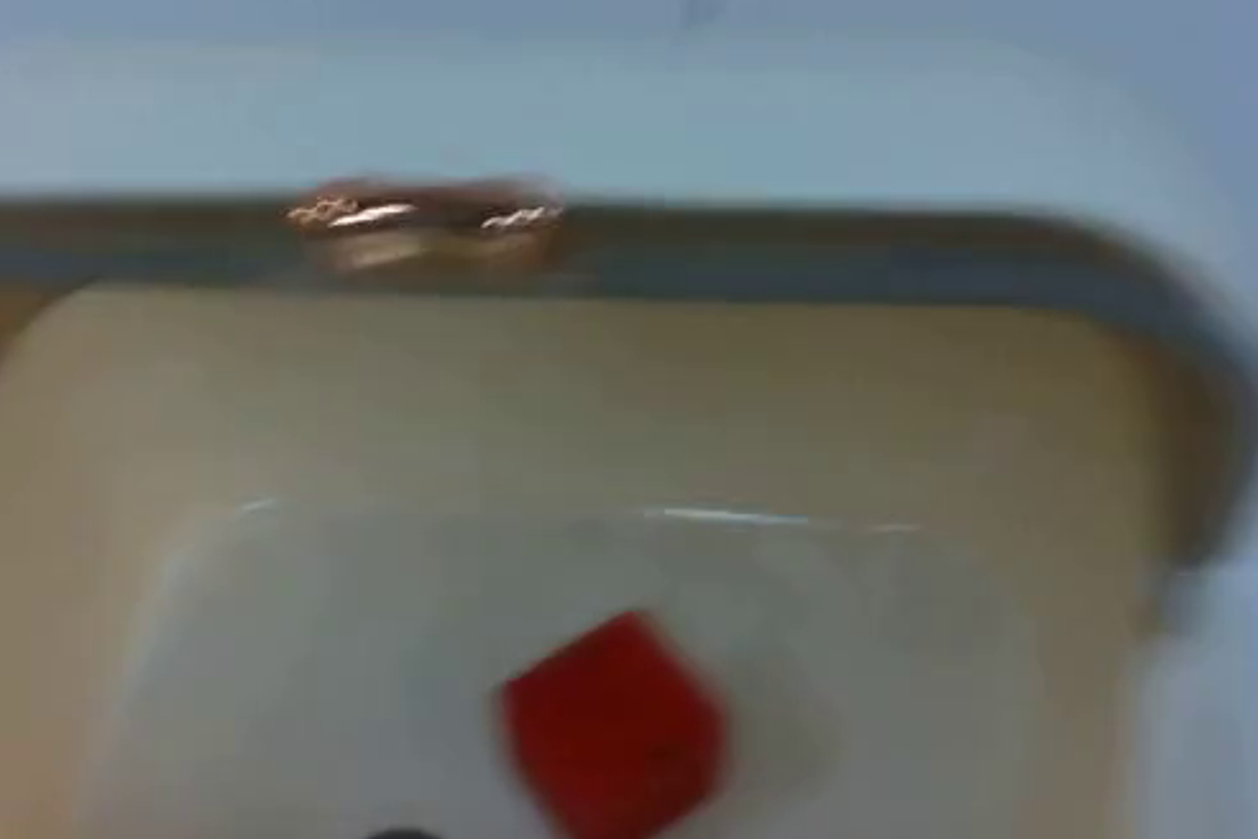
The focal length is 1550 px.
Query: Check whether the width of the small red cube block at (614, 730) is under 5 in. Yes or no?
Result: yes
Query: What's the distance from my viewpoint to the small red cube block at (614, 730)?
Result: ~46.7 cm
